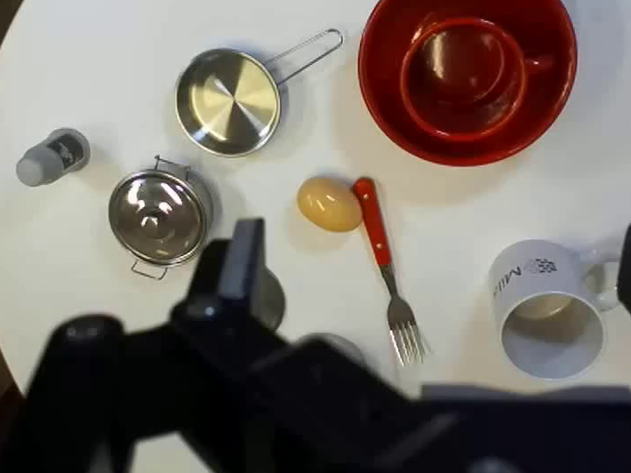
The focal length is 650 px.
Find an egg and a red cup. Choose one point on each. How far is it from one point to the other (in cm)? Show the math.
Egg: at (331, 204), depth ≈ 57.1 cm
Red cup: at (464, 77), depth ≈ 55.0 cm
Gap in the image plane ≈ 15.5 cm
Depth gap = 57.1 − 55.0 = 2.1 cm
Straight-line distance = √(gap in the image plane² + depth gap²) = √(15.5² + 2.1²) = 15.6 cm
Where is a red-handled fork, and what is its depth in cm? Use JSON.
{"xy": [375, 225], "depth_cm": 59.7}
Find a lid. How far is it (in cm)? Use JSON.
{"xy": [275, 300], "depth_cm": 65.0}
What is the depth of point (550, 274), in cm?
52.2
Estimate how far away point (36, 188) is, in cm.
67.1
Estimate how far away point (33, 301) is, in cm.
71.8
